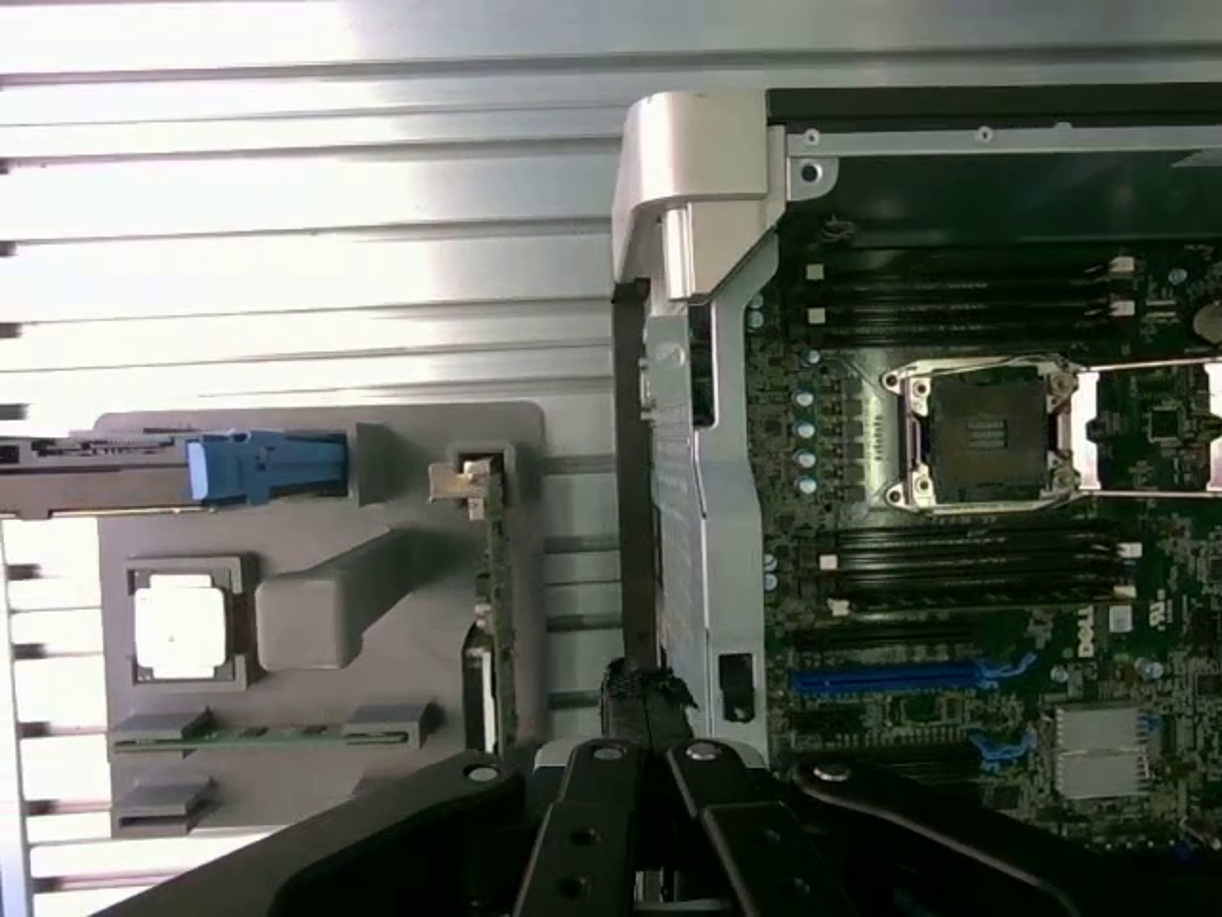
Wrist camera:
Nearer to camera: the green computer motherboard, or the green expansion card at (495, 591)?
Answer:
The green expansion card
